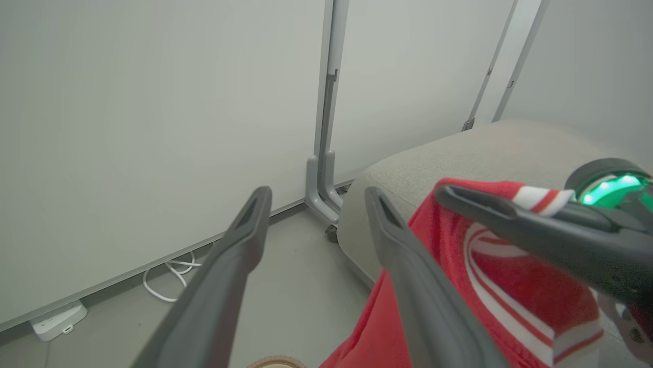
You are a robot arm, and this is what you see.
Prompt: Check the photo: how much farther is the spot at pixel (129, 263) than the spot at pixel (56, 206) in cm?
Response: Approximately 13.9 cm

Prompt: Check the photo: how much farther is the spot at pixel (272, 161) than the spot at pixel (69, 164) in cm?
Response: Approximately 29.5 cm

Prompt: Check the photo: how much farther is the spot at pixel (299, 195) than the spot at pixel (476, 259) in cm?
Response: Approximately 74.2 cm

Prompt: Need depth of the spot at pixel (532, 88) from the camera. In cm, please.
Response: Approximately 115.3 cm

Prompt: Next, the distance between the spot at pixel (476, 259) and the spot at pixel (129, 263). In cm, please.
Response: Approximately 72.2 cm

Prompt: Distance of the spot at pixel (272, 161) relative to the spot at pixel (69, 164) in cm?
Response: Approximately 42.0 cm

